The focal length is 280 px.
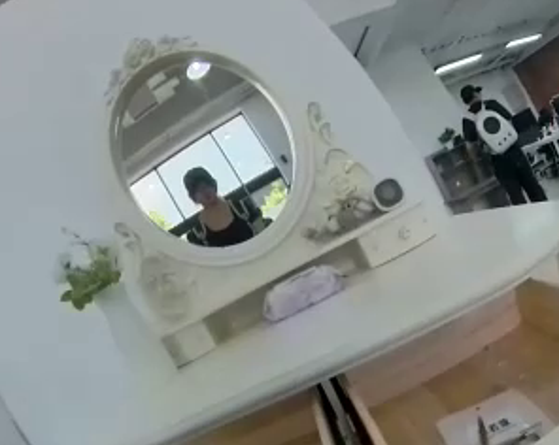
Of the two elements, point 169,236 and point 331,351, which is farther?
point 169,236

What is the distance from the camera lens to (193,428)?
0.273 metres

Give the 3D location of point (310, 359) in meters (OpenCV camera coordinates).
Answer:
(0.042, 0.157, 0.311)

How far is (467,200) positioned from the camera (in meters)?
3.425

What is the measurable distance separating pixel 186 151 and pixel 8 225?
2.075 feet

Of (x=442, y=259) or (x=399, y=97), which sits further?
(x=399, y=97)

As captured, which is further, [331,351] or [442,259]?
[442,259]

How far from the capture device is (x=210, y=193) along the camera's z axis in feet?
2.435

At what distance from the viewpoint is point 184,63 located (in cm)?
76.1

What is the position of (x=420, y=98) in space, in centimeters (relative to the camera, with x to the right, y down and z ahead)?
(179.6, -162.1, 369.3)

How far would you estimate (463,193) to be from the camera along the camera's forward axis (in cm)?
347.9

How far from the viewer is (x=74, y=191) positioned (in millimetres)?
693

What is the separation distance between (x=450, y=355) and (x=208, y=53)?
2.785 ft

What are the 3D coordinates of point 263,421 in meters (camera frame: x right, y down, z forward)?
(-0.012, 0.286, 0.349)

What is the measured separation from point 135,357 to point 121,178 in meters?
0.485

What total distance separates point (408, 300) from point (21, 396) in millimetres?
1225

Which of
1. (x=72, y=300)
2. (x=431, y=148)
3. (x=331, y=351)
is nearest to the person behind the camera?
(x=331, y=351)

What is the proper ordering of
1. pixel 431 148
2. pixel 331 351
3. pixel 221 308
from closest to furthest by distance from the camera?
1. pixel 331 351
2. pixel 221 308
3. pixel 431 148

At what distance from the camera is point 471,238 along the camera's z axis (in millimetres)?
478

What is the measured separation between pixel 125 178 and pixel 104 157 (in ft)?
0.274

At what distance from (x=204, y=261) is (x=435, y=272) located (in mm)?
495

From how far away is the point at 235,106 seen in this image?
2.523 ft

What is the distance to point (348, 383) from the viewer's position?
322 mm
